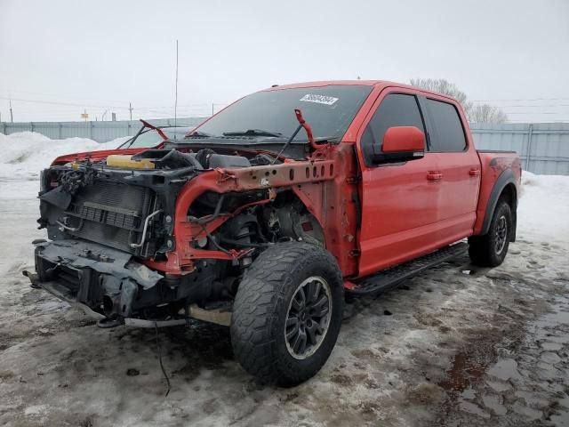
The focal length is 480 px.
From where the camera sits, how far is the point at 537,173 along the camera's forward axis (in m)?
18.6

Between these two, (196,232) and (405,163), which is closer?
(196,232)

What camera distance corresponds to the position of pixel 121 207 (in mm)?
2904

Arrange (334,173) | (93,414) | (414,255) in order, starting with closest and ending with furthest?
(93,414)
(334,173)
(414,255)

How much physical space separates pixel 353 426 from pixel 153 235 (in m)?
1.51

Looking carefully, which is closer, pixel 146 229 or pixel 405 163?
pixel 146 229

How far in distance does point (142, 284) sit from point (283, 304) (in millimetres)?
769

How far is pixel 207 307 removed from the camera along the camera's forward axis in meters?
2.93

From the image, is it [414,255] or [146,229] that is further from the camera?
[414,255]

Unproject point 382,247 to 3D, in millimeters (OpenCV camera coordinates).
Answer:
(774, 270, 3748)

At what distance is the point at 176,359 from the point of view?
3.23 metres

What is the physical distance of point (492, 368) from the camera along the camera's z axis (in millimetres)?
3285

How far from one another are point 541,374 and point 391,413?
1254 mm

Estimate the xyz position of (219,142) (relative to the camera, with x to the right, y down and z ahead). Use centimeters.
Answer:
(-50, -54, 367)

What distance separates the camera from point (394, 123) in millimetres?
3951

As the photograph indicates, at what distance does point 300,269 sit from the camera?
9.09 feet

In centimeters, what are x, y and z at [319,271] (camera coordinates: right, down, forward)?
(22, 36, 293)

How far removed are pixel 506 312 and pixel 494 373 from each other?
52.7 inches

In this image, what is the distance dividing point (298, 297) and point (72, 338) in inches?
71.7

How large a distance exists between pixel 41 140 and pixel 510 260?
82.5 feet

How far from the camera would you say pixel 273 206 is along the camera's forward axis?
10.6 ft

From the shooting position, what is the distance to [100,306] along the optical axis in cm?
281

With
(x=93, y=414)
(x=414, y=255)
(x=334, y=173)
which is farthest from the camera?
(x=414, y=255)
